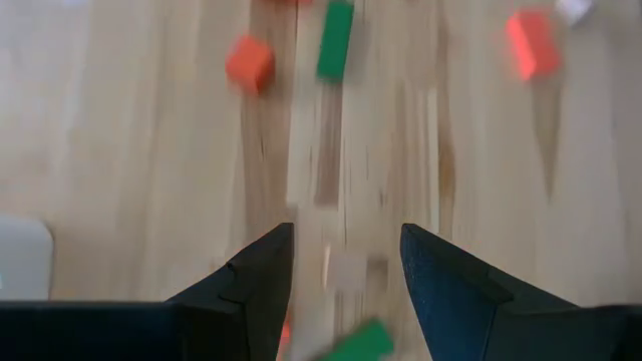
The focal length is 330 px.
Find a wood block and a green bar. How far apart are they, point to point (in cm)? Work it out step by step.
Wood block: at (251, 59), depth ~ 25.6 cm
Green bar: at (335, 40), depth ~ 28.0 cm
Gap across the image ~ 7.2 cm
Depth gap = 28.0 - 25.6 = 2.4 cm
Straight-line distance = sqrt(gap across the image**2 + depth gap**2) = sqrt(7.2**2 + 2.4**2) = 7.6 cm
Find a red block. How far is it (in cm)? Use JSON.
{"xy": [529, 24], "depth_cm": 30.8}
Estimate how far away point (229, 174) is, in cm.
26.8
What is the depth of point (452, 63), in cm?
30.7
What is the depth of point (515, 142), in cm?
30.2
